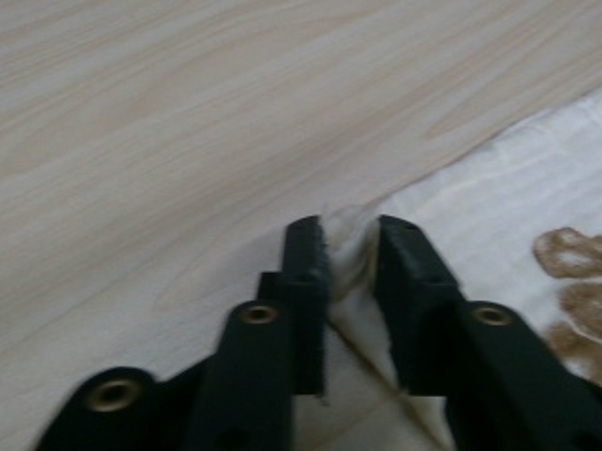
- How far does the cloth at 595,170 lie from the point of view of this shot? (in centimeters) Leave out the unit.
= 11.7
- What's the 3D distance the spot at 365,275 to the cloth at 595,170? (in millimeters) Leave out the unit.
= 79
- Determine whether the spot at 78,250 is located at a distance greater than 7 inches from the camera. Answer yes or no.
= no
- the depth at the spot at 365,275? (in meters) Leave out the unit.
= 0.099
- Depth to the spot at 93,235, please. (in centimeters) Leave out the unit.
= 12.2
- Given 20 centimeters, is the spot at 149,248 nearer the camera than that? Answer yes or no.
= yes
